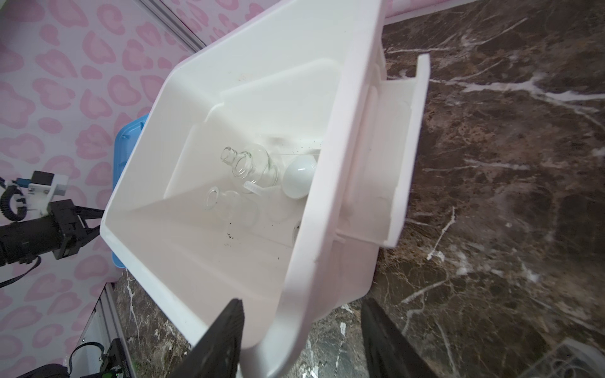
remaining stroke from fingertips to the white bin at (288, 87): 22 centimeters
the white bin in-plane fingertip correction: Left: 1 centimeter, up: 8 centimeters
